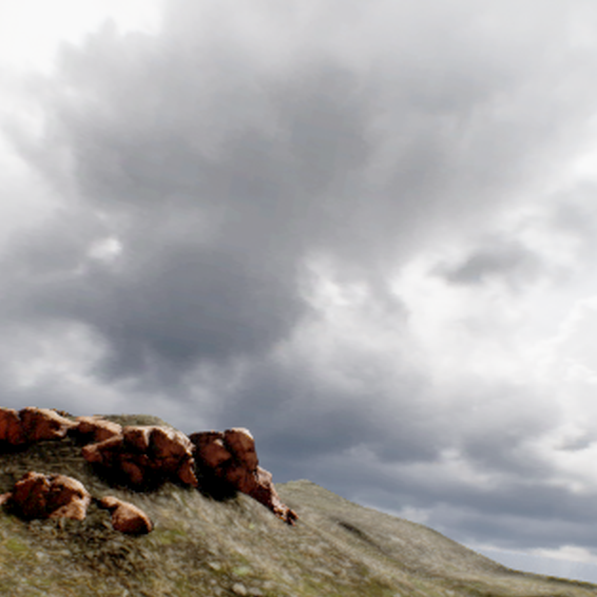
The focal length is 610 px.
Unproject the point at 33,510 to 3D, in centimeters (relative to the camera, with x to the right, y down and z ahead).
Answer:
(-2191, 1784, 4772)

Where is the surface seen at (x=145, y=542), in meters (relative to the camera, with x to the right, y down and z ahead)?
(-12.45, 20.15, 46.72)

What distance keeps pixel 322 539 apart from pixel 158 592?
26.3 m

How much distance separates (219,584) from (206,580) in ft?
3.61

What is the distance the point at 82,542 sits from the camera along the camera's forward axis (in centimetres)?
4498

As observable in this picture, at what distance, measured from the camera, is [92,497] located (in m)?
51.0

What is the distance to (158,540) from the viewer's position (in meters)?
47.8

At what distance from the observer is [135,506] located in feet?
168

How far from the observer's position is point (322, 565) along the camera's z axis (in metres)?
57.1

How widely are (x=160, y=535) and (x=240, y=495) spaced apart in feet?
54.6

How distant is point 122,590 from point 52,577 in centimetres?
491

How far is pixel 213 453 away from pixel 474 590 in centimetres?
3456

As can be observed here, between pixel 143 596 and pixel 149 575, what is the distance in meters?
2.60

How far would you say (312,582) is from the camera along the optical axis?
5235 centimetres

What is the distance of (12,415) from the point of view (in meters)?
61.9

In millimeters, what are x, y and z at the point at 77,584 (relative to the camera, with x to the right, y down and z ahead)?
(-15483, 20216, 39673)

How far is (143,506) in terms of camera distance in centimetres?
5276

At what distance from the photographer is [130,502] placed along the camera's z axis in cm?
5261
